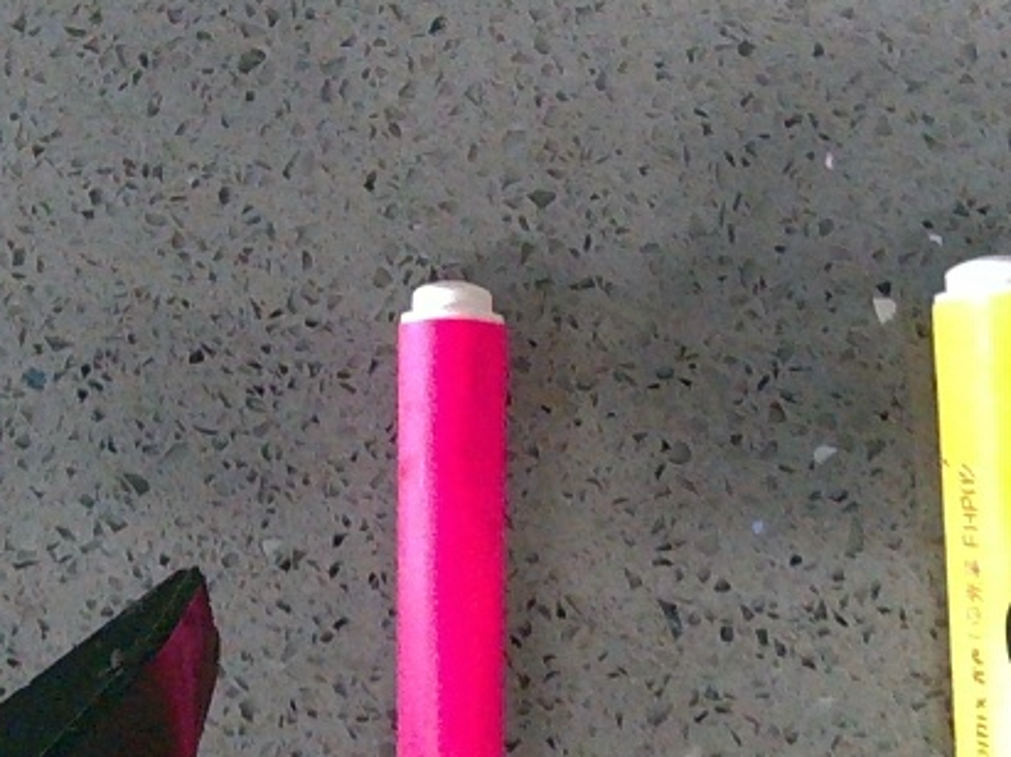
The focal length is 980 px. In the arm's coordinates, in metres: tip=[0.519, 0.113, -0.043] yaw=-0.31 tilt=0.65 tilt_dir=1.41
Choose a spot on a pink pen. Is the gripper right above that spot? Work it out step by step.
Pink pen: pixel (453, 335)
Where the gripper would land: (602, 573)
Error right in the image ≈ -0.021 m
Error up in the image ≈ 0.032 m
Image right, in the arm's axes = (cos(yaw), sin(yaw)) = (cos(-0.31), sin(-0.31)) = (0.952, -0.305)
Image up, in the arm's axes = (-sin(yaw), cos(yaw)) = (0.305, 0.952)
Move = error right · image right + error up · image up = -0.021 · (0.952, -0.305) + 0.032 · (0.305, 0.952) = (-0.010, 0.037) m
Goal = tip + move = (0.519, 0.113) + (-0.010, 0.037) = (0.509, 0.150) m
Length of the move = √((-0.010)² + 0.037²) = 0.038 m
Lined up (within 0.02 m)? 0.038 ≥ 0.02, so no
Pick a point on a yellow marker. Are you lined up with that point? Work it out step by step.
Yellow marker: pixel (995, 310)
Where the gripper would land: (602, 573)
Error right in the image ≈ 0.051 m
Error up in the image ≈ 0.036 m
Image right, in the arm's axes = (cos(yaw), sin(yaw)) = (cos(-0.31), sin(-0.31)) = (0.952, -0.305)
Image up, in the arm's axes = (-sin(yaw), cos(yaw)) = (0.305, 0.952)
Move = error right · image right + error up · image up = 0.051 · (0.952, -0.305) + 0.036 · (0.305, 0.952) = (0.060, 0.019) m
Goal = tip + move = (0.519, 0.113) + (0.060, 0.019) = (0.579, 0.132) m
Length of the move = √(0.060² + 0.019²) = 0.063 m
Lined up (within 0.02 m)? 0.063 ≥ 0.02, so no
